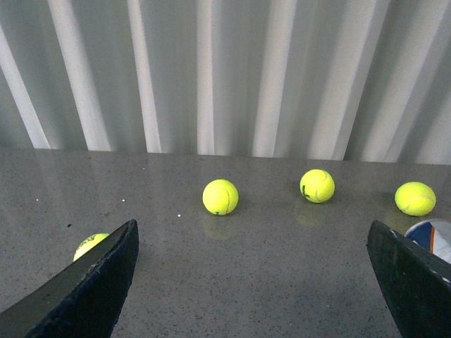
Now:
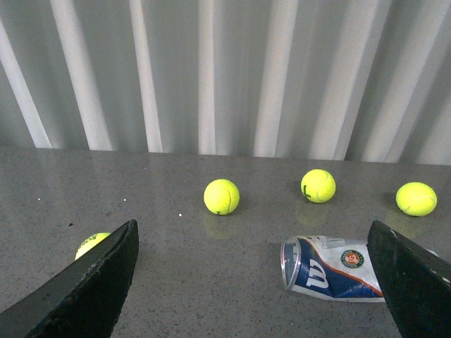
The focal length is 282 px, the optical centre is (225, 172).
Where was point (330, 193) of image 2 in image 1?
[329, 193]
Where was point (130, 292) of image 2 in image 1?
[129, 293]
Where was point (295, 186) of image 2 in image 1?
[294, 187]
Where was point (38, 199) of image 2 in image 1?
[36, 200]
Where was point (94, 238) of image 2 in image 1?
[93, 239]
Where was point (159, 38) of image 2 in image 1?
[157, 38]
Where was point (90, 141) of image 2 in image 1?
[89, 142]
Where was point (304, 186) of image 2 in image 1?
[302, 186]
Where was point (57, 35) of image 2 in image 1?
[55, 36]
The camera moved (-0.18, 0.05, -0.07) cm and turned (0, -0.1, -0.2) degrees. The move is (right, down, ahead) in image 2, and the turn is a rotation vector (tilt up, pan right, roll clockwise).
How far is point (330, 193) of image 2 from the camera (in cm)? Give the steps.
Match in image 1: (329, 193)
Lens distortion: small
With the camera's turn undone = (329, 193) rotated by (0, 0.1, 0.2) degrees = (329, 193)
Disparity in x = 329 − 330 = -1 px, too small to triangulate
Depth ≈ 55.9 cm
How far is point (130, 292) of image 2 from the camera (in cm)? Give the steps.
Match in image 1: (129, 293)
Lens distortion: small
With the camera's turn undone = (129, 293) rotated by (0, 0.1, 0.2) degrees = (129, 293)
Disparity in x = 129 − 130 = -1 px, too small to triangulate
Depth ≈ 38.6 cm
